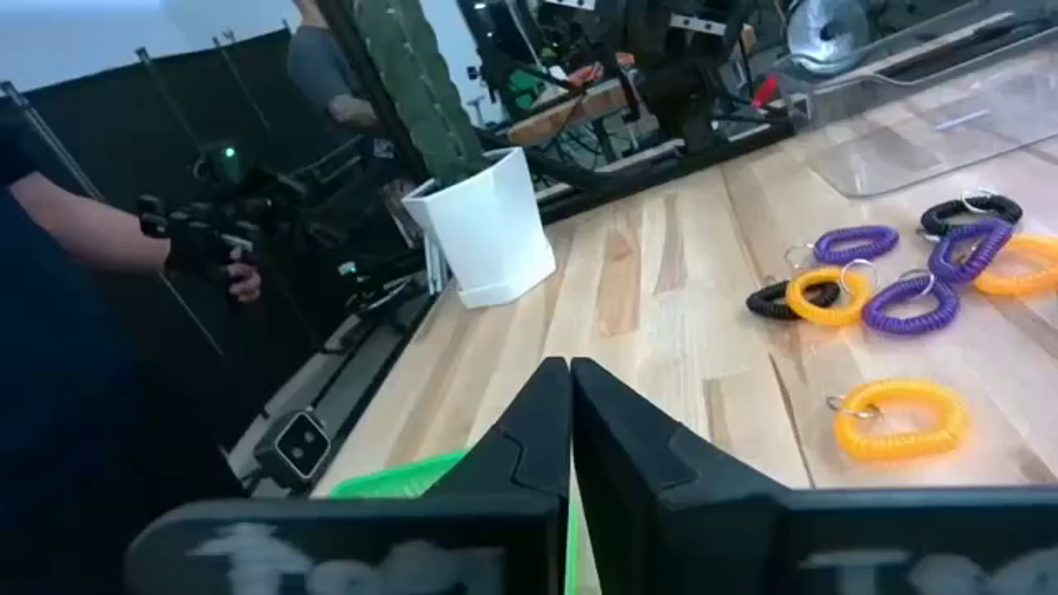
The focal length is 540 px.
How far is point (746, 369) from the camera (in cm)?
34.2
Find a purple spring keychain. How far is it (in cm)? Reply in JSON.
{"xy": [994, 230], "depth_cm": 31.6}
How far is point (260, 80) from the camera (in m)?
2.870
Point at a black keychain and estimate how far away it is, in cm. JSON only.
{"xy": [762, 304], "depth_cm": 37.7}
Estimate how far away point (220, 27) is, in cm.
274.0
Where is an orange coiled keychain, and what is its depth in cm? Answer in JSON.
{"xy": [901, 445], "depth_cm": 24.7}
